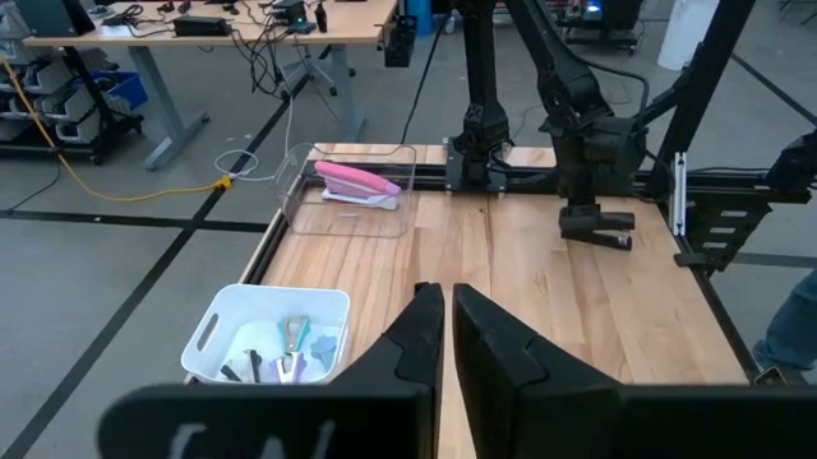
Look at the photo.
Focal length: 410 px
Q: How wide should I open the fingers to get around the pink stapler at (355, 186)? In meters, please.
A: About 0.069 m across.
Q: Estimate the actual length of the pink stapler at (355, 186). In meters, please.
A: Probably 0.153 m.
Q: Which is the more faraway one, the pink stapler at (355, 186) or the white bin at (248, 310)?
A: The pink stapler lies farther out.
